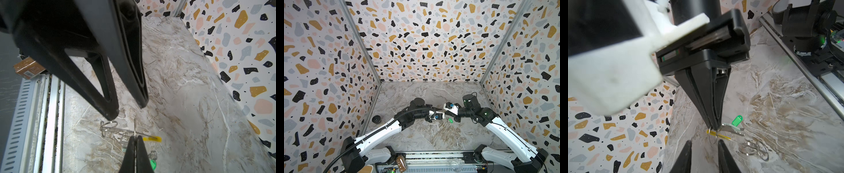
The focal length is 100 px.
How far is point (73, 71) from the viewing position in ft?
0.215

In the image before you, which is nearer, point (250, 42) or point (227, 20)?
point (250, 42)

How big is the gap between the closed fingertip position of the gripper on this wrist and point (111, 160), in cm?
25.5

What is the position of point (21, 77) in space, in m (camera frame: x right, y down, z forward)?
(-0.402, -0.026, 0.337)

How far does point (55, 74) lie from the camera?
6.6 cm

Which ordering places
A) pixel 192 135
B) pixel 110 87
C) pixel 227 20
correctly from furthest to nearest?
pixel 227 20, pixel 192 135, pixel 110 87

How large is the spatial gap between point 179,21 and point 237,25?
1.081ft

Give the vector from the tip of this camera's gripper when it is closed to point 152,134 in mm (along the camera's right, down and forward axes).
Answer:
(57, 108, 239)

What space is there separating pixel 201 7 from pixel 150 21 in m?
0.304

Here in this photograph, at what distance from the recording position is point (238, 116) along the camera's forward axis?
42.5 centimetres

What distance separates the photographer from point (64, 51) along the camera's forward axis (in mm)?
66

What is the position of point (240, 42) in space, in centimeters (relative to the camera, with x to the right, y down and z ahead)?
(47.5, -18.3, 43.7)

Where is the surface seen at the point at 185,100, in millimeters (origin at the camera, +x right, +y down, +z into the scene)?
(213, 61, 413)

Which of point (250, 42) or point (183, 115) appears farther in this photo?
point (250, 42)

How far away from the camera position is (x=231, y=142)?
0.371 metres

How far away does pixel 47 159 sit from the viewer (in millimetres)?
261

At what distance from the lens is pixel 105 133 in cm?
31.0

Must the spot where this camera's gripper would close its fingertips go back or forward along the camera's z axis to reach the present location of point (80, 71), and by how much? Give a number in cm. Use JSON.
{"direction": "back", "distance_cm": 2.5}

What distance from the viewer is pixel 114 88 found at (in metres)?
0.098

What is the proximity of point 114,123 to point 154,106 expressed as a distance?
0.159 m

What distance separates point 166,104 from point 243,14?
1.622 ft

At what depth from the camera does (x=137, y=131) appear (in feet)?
1.080

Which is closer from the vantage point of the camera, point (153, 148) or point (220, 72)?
point (153, 148)

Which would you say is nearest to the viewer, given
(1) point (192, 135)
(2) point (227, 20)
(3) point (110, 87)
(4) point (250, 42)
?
(3) point (110, 87)

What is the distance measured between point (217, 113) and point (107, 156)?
1.509ft

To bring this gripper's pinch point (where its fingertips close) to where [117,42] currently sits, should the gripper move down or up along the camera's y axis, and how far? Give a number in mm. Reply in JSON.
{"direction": "up", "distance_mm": 72}

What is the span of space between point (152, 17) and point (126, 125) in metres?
0.646
